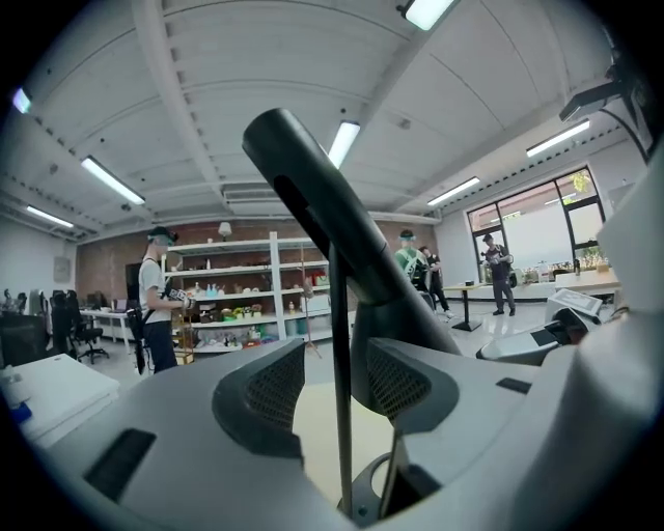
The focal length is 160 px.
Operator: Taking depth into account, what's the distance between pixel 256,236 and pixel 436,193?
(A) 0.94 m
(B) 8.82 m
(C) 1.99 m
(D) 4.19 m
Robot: (D) 4.19 m
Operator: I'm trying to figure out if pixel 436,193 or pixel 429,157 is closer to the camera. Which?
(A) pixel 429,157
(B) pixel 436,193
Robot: (A) pixel 429,157
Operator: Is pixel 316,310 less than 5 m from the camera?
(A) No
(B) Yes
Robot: (B) Yes
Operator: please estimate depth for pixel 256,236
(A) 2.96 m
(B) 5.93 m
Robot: (A) 2.96 m
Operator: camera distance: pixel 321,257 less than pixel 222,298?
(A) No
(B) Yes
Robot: (A) No
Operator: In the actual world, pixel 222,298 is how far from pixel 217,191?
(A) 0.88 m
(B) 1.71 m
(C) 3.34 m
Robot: (B) 1.71 m
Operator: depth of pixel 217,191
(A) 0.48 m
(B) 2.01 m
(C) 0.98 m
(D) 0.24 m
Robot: (B) 2.01 m
